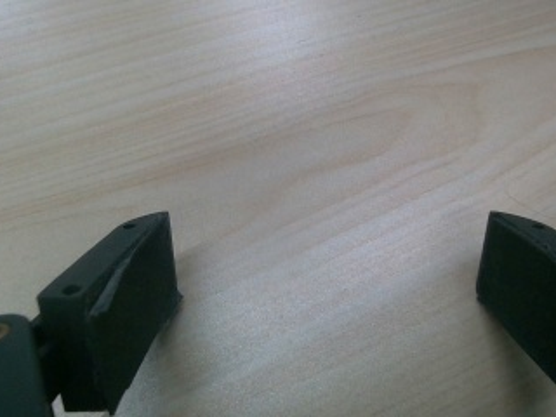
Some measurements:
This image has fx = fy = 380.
The actual distance between point (277, 35) and point (226, 105) is close to 4.1 cm.
The depth at point (152, 99) is 14.4 cm.
Checking point (468, 167) against point (463, 52), the one with less depth is point (468, 167).
The distance from the camera to point (277, 35) is 15.7 cm.
Point (11, 258) lies at roughly 11.6 cm from the camera.
The camera is separated from point (226, 105) by 14.2 cm.
The real-world distance between point (11, 258) and point (463, 52) is approximately 17.8 cm.
